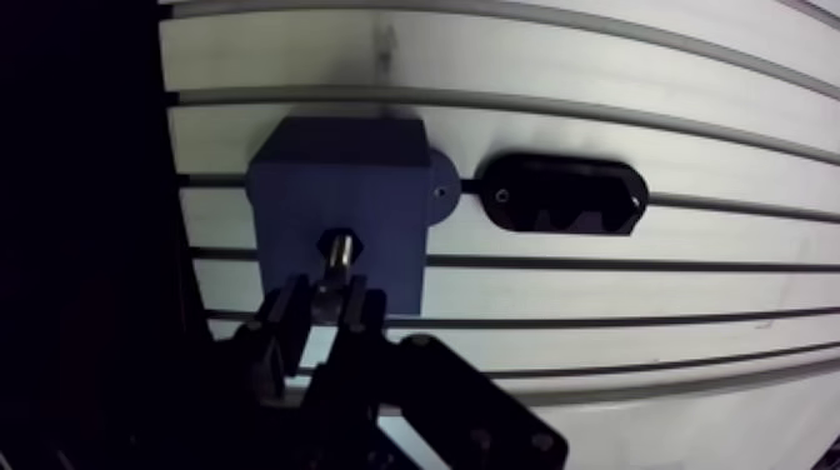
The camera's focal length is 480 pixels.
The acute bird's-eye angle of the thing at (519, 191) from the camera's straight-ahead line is 86°.
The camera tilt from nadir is 30°.
